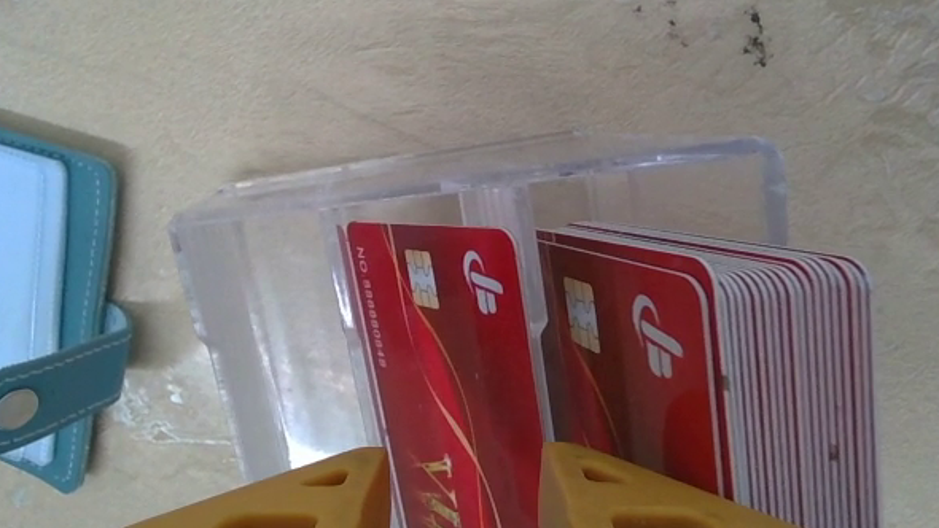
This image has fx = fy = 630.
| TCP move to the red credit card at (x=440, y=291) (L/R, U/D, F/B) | left by 0.5 cm, up by 1.6 cm, forward by 2.6 cm |
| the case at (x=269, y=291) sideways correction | left by 5.3 cm |
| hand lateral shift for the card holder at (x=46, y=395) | left by 9.8 cm |
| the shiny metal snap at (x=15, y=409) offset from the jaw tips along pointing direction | 3.8 cm |
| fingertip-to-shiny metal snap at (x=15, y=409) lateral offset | left by 10.1 cm |
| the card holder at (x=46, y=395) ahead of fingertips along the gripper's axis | 4.4 cm |
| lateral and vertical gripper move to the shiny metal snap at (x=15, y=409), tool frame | left by 10.1 cm, down by 2.3 cm |
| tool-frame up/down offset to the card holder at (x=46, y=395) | down by 2.4 cm |
